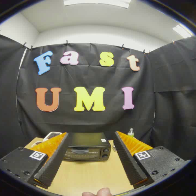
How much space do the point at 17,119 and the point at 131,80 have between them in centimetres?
153.6

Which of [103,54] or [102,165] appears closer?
[102,165]

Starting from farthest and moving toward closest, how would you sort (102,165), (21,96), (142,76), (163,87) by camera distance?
(142,76)
(163,87)
(21,96)
(102,165)

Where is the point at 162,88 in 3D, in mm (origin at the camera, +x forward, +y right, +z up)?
(938, 854, 159)

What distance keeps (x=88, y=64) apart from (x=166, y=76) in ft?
3.320

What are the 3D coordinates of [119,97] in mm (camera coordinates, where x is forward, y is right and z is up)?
(1030, 255, 7)

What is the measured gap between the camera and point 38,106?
82.1cm

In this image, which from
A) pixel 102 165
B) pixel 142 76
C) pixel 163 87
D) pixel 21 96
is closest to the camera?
pixel 102 165

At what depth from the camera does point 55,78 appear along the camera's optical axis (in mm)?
912

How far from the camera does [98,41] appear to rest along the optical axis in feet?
3.552

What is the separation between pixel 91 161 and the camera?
1.468 feet

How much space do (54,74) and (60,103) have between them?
398mm

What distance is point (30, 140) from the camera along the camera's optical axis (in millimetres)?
737

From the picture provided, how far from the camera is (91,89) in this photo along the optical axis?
0.990 meters

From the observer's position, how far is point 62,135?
0.402 feet

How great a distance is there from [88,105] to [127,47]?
1.202 m

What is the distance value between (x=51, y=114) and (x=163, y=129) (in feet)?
4.485

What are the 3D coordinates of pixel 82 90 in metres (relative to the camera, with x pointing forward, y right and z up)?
(0.967, -0.171, 0.092)

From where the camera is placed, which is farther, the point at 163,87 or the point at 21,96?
the point at 163,87

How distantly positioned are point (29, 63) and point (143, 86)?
1.571m

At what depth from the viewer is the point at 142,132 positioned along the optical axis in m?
1.004

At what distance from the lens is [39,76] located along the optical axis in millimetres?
868

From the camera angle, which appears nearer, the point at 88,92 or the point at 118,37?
the point at 88,92
